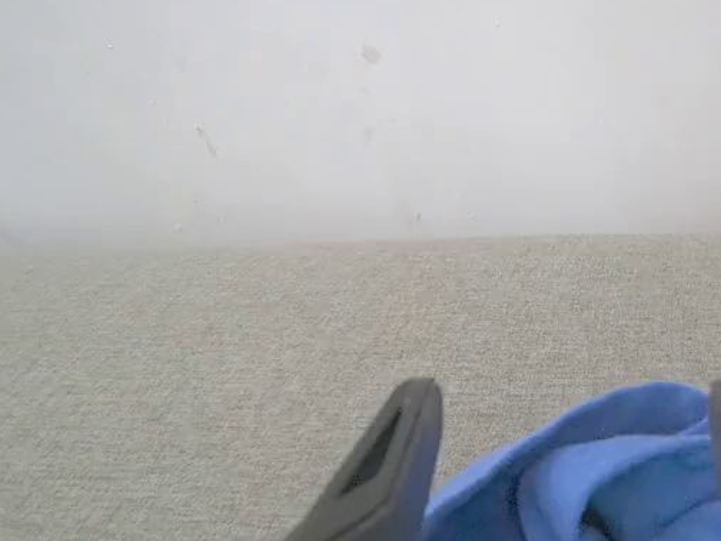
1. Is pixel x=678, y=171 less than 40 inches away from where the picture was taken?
Yes
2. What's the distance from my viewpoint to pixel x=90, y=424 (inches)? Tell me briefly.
The image puts pixel x=90, y=424 at a depth of 12.3 inches.
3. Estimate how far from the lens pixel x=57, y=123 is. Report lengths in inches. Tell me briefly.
The range from the camera to pixel x=57, y=123 is 19.9 inches.
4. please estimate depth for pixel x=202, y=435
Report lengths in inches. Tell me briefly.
In camera coordinates, pixel x=202, y=435 has a depth of 11.4 inches.
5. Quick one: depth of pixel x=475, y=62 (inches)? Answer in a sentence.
Relative to the camera, pixel x=475, y=62 sits at a depth of 15.5 inches.
